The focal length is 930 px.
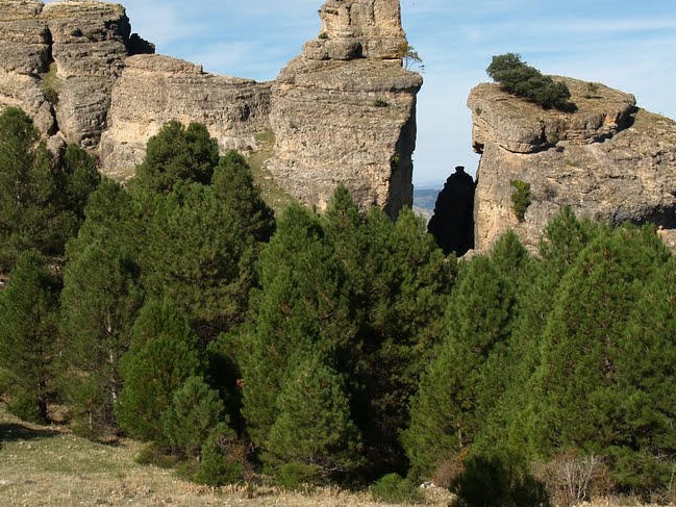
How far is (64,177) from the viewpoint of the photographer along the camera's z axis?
1730 inches

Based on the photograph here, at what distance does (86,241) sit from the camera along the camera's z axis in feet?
118

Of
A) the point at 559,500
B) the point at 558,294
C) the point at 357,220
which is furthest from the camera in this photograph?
the point at 357,220

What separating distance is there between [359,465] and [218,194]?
17.0m

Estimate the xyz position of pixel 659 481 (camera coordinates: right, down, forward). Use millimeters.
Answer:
(7011, 4989, 20838)

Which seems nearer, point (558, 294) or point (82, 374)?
point (558, 294)

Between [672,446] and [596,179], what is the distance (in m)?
32.2

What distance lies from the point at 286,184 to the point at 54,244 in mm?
16163

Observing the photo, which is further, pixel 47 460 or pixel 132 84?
pixel 132 84

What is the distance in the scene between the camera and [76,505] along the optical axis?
64.7 feet

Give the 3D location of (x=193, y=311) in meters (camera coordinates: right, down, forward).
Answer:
(-5.17, 2.08, 32.84)

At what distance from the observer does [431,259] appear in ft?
103

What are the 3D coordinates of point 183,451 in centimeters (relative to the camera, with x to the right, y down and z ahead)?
(-433, 556, 2577)

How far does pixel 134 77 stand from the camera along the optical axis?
190 feet

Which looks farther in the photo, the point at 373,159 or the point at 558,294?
the point at 373,159

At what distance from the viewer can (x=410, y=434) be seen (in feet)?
89.3

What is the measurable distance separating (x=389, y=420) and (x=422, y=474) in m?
3.34

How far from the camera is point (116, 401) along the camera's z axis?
29.6 m

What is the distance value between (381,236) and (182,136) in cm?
1565

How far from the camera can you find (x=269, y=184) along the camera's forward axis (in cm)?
5354

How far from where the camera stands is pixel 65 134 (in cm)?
5794

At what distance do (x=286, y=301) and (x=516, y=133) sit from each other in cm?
2843

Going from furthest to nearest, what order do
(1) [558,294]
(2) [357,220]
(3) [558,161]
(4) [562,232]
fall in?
(3) [558,161]
(2) [357,220]
(4) [562,232]
(1) [558,294]
